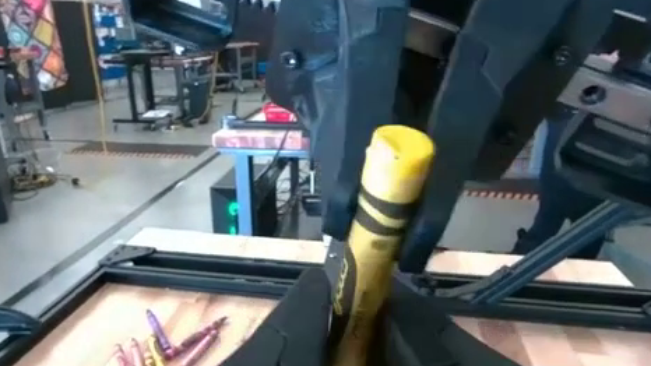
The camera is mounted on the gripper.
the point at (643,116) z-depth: 0.13 meters
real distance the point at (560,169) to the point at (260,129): 1.59 meters
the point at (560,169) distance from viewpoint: 0.15 meters
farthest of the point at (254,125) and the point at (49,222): The point at (49,222)
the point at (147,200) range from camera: 3.42 meters
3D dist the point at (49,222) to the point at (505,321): 3.22 meters
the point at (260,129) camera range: 1.69 meters
